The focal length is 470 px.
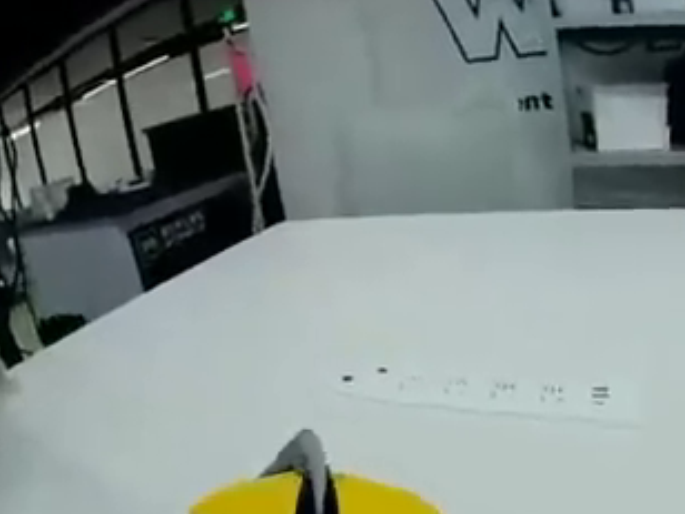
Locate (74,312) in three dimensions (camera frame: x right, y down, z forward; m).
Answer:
(-1.536, 0.324, 2.380)

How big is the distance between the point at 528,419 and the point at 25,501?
40.8cm

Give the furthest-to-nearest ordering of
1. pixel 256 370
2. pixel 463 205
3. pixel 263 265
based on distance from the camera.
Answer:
pixel 463 205 > pixel 263 265 > pixel 256 370

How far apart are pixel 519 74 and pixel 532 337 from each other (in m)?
2.065

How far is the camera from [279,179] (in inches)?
107.11

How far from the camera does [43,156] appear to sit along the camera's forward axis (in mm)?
4733

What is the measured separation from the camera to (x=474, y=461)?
0.292 meters

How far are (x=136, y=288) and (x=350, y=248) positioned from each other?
1.596 metres

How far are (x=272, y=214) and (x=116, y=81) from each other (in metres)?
2.533

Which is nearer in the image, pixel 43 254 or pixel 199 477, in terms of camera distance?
pixel 199 477

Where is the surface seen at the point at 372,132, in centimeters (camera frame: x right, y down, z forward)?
(7.2, -28.8, 106.2)

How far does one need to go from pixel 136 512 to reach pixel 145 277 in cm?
198.1

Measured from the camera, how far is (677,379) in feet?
1.018

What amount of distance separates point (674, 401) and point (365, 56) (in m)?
2.356

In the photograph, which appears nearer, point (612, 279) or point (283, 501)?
point (283, 501)

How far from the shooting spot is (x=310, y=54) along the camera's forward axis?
2420mm

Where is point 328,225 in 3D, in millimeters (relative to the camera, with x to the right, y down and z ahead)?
(-31, -68, 1032)

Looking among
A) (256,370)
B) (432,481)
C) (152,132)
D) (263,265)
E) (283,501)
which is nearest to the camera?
(283,501)

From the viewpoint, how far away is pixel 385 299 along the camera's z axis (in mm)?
590

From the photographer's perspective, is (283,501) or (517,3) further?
(517,3)

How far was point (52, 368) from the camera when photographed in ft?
1.731

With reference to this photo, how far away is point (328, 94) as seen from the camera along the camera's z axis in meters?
2.458

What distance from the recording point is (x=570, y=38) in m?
1.849
